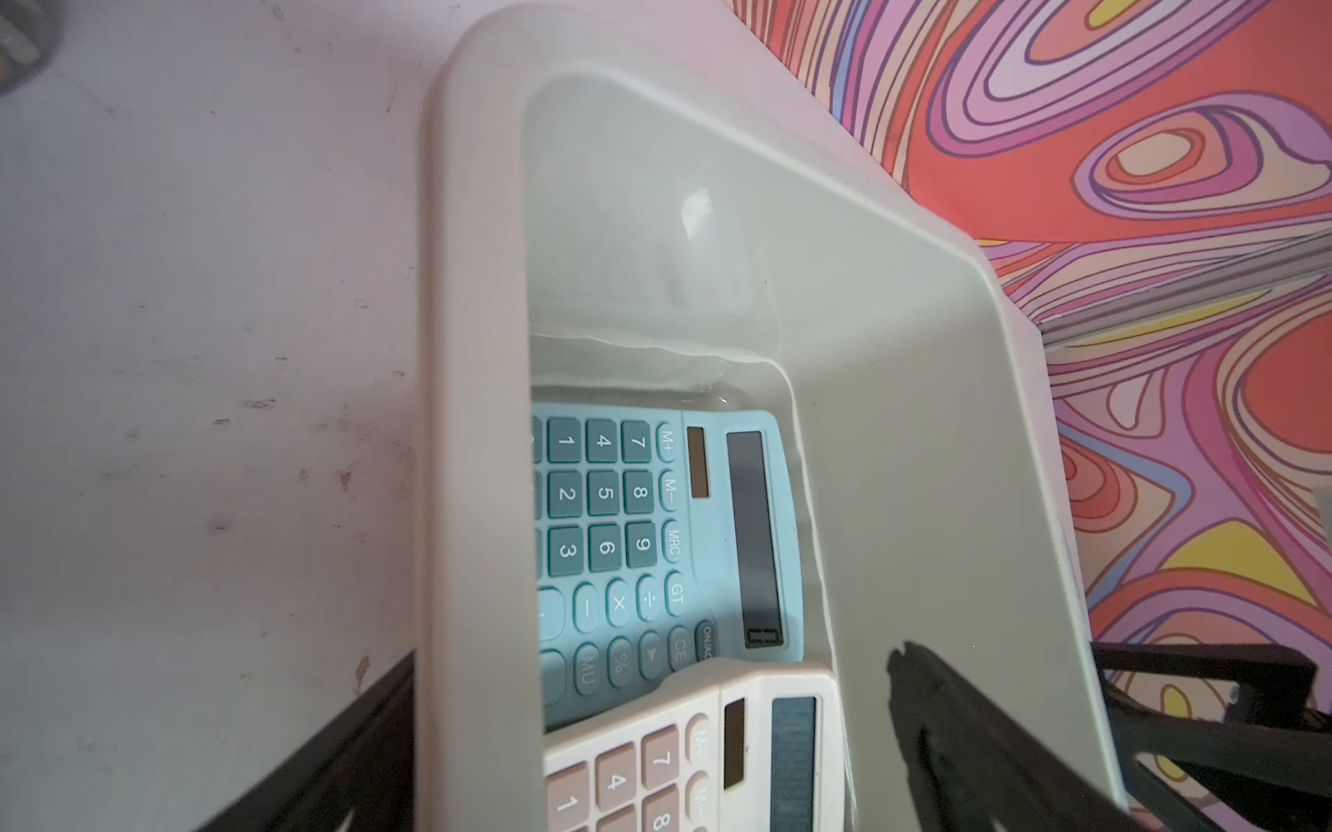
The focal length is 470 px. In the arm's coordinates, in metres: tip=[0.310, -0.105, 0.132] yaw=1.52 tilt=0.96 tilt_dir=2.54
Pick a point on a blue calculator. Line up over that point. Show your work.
Blue calculator: at (668, 550)
Going straight down, the gripper lands at: (492, 620)
Gap right in the picture ≈ 0.057 m
Gap up in the picture ≈ 0.025 m
Picture right, in the arm's axes = (cos(yaw), sin(yaw)) = (cos(1.52), sin(1.52)) = (0.051, 0.999)
Picture up, in the arm's axes = (-sin(yaw), cos(yaw)) = (-0.999, 0.051)
Move = gap right × picture right + gap up × picture up = 0.057 × (0.051, 0.999) + 0.025 × (-0.999, 0.051) = (-0.022, 0.058) m
Goal = tip + move = (0.310, -0.105) + (-0.022, 0.058) = (0.288, -0.047) m
Length of the move = √((-0.022)² + 0.058²) = 0.062 m
Lined up before the move (within 0.02 m)? 0.062 ≥ 0.02, so no
